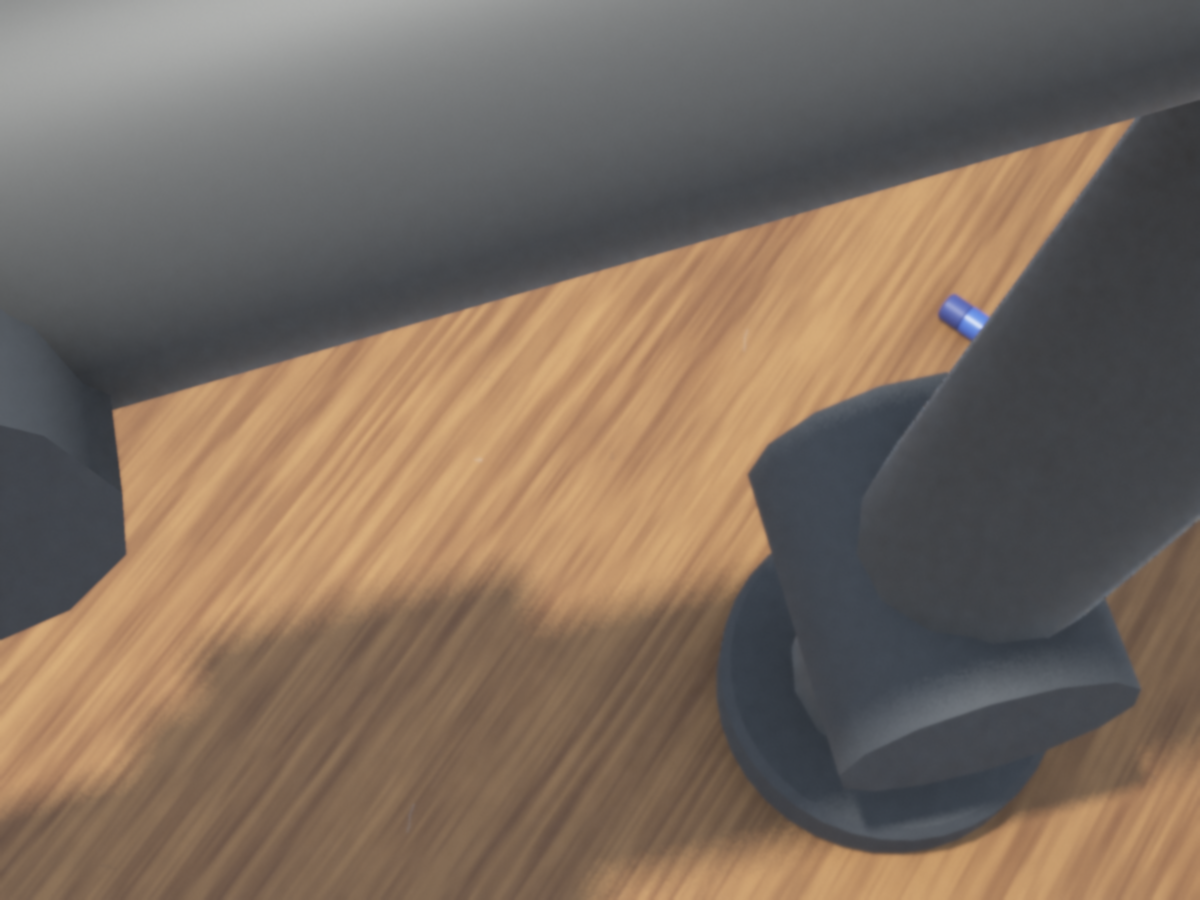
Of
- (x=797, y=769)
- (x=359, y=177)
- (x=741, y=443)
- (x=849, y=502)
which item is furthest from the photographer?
(x=741, y=443)

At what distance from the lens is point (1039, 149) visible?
32.82 inches

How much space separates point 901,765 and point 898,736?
45 mm

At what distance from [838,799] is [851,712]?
123 mm

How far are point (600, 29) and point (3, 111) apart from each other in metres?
0.087

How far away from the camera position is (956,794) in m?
0.655

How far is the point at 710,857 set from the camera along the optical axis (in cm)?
67.9

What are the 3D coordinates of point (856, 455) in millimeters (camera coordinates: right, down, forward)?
(89, 2, 560)

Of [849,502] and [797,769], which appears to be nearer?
[849,502]

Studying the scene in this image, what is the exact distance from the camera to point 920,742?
54.2 cm

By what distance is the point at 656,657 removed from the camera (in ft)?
2.351

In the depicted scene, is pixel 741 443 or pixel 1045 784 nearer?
pixel 1045 784

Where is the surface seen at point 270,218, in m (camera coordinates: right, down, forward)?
(-0.049, -0.034, 0.238)

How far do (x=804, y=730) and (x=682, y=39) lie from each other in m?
0.477

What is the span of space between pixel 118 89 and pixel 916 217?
632 mm

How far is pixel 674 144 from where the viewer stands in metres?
0.238

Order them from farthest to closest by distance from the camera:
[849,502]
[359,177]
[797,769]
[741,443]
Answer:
[741,443], [797,769], [849,502], [359,177]

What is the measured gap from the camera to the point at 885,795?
0.655 meters

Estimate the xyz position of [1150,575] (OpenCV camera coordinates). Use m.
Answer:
(0.251, 0.057, 0.733)

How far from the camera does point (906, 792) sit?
656 mm

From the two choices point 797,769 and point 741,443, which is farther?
point 741,443

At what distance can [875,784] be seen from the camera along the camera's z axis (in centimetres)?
58.9
